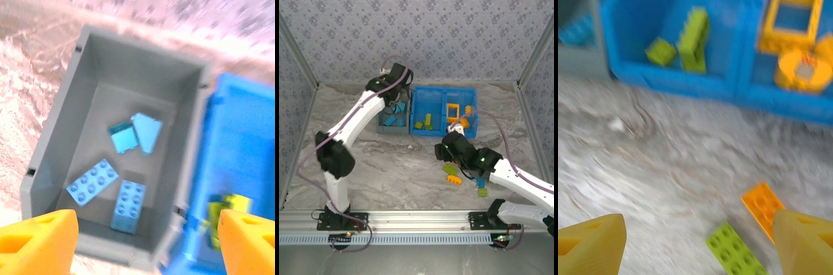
| the grey bin at pixel <50, 149> depth along approach from fingertips (meters) | 0.126 |
| the grey bin at pixel <50, 149> horizontal offset from tool tip (meters) | left 0.096 |
